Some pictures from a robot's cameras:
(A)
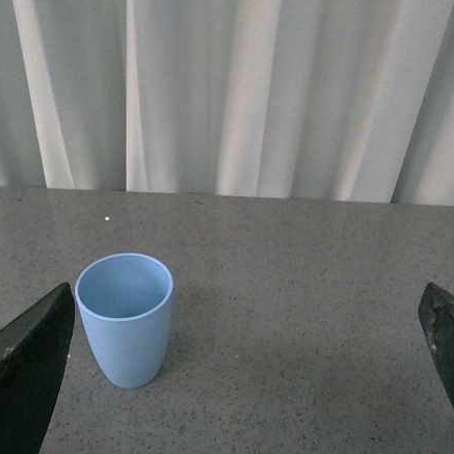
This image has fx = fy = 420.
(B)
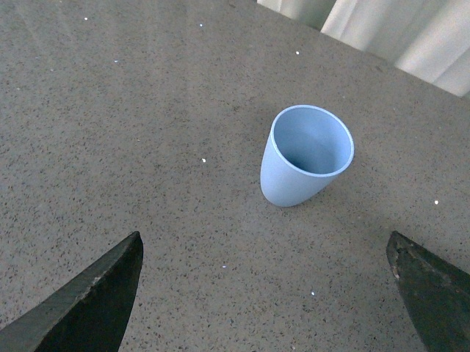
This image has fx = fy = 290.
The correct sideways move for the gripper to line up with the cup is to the right.
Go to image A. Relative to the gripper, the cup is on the left.
